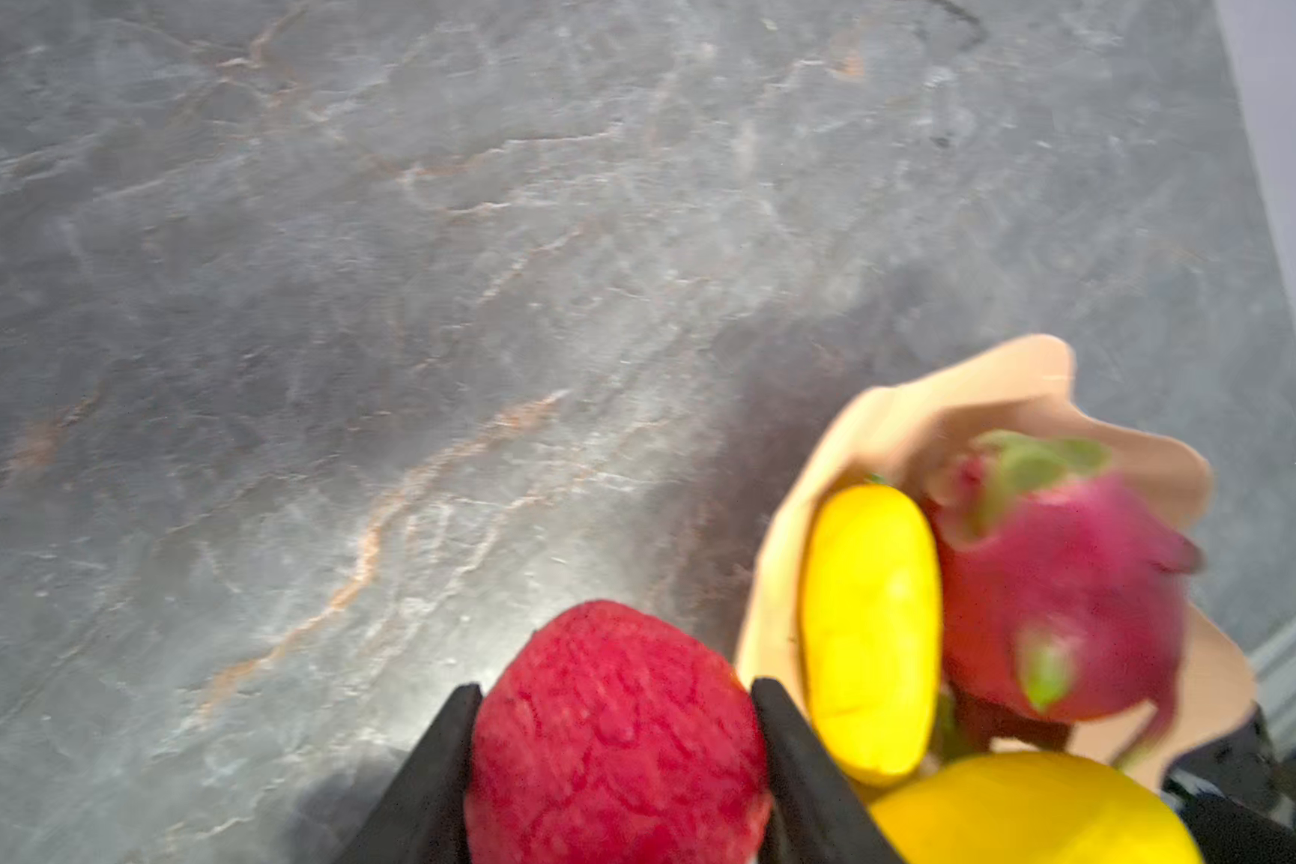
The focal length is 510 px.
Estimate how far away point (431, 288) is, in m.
0.208
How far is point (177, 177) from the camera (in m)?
0.187
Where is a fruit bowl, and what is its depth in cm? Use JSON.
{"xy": [898, 429], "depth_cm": 21.6}
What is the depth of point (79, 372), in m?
0.178
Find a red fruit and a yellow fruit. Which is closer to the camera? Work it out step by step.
Red fruit: at (619, 748), depth ≈ 7.1 cm
Yellow fruit: at (868, 573), depth ≈ 18.8 cm
Comparison: 7.1 < 18.8
Closer to the camera: red fruit
